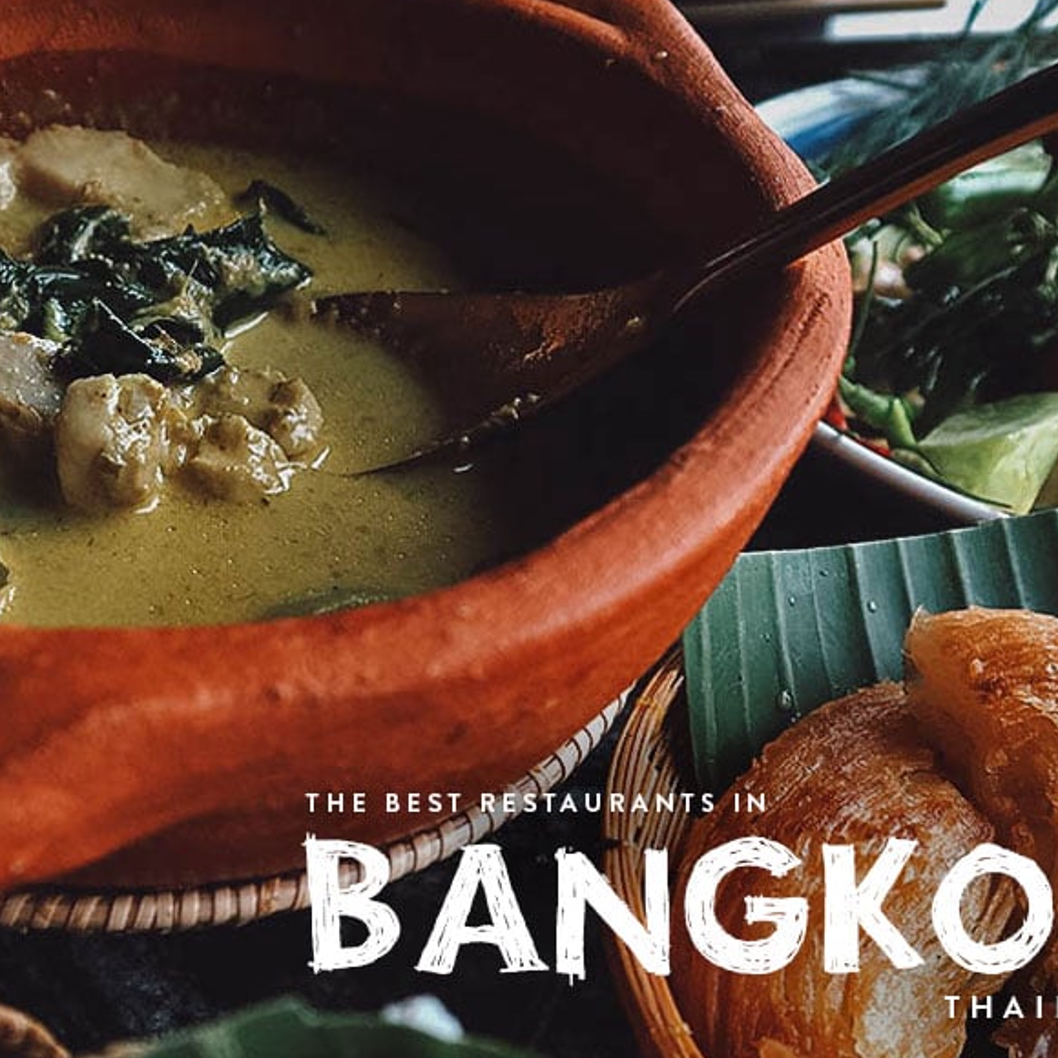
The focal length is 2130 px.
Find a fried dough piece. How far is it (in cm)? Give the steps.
Location: (856, 809)
Opposite edges: (825, 1049), (872, 686)
Size in the image = sqrt((872 - 825)^2 + (1049 - 686)^2) = 366 px
Physical size: about 4.7 cm
Depth = focal length * physical size / size in the image = 2130 * 4.7 / 366 = 27.4 cm
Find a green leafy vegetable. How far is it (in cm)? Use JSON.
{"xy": [57, 300], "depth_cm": 34.7}
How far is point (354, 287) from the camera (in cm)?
35.8
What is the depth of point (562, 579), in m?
0.246
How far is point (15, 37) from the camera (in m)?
0.360
